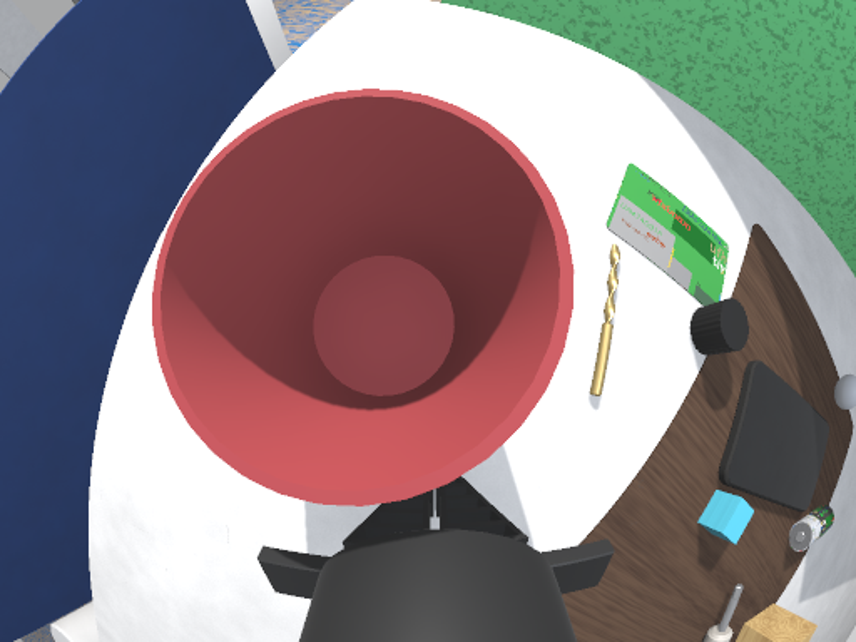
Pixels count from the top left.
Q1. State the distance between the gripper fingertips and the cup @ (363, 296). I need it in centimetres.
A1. 8 cm.

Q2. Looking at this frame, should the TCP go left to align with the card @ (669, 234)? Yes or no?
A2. No.

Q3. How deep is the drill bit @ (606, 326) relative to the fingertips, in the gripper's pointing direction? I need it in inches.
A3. 1 in.

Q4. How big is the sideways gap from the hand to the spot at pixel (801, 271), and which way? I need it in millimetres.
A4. 302 mm right.

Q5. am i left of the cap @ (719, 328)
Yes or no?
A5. Yes.

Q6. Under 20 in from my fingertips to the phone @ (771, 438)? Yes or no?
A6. Yes.

